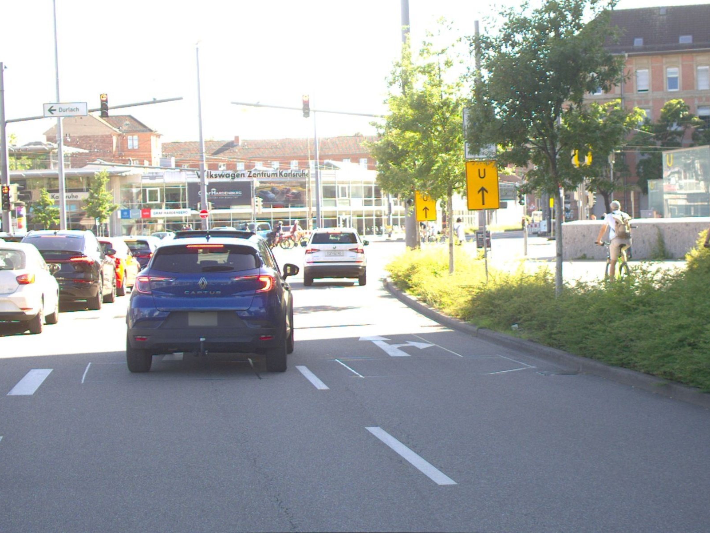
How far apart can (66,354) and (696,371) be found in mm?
9204

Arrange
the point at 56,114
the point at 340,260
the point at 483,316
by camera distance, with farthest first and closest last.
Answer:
the point at 56,114 > the point at 340,260 > the point at 483,316

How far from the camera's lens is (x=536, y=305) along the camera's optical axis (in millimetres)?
22285

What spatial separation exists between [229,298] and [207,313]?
280 mm

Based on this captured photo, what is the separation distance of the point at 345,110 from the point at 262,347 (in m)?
36.9

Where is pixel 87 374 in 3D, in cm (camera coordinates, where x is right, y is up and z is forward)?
(-298, -119, 1693)

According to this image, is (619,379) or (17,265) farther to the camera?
(17,265)

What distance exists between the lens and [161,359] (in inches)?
668

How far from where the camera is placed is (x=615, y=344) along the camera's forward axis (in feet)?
53.0

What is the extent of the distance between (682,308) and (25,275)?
38.3 ft

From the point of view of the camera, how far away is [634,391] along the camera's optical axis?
14.7m

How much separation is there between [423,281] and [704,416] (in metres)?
23.0

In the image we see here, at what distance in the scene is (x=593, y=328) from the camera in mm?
17351

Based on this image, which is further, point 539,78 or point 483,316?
point 483,316

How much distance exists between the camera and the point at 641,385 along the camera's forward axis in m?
15.2

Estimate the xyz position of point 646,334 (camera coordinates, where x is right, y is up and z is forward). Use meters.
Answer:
(2.86, -0.66, 14.96)

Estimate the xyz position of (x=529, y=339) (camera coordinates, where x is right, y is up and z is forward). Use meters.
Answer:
(2.34, -0.97, 20.45)

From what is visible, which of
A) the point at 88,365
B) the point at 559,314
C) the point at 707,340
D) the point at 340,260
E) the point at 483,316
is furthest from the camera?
the point at 340,260

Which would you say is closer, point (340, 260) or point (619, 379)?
point (619, 379)

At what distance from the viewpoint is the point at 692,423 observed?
12.2m

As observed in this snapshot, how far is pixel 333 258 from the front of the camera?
42.7 metres

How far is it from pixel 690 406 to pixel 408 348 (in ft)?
23.5

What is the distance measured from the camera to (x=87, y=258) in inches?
1191
